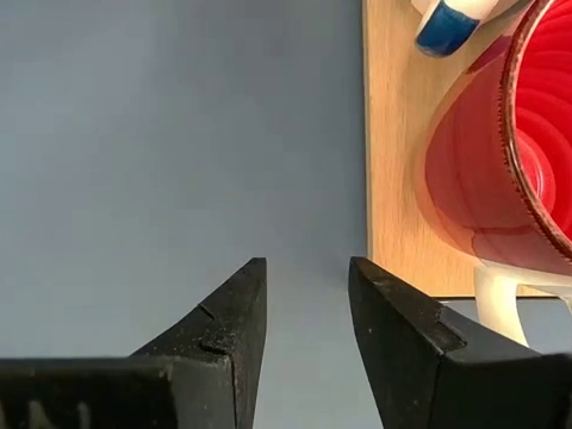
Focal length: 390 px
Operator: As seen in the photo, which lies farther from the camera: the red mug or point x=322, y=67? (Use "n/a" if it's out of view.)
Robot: point x=322, y=67
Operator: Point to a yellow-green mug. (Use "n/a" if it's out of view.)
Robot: n/a
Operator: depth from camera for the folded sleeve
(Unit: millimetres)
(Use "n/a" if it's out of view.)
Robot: n/a
